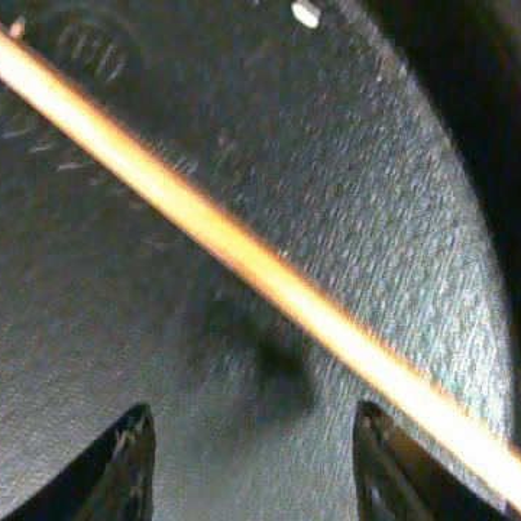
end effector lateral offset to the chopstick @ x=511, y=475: 5.7 centimeters right
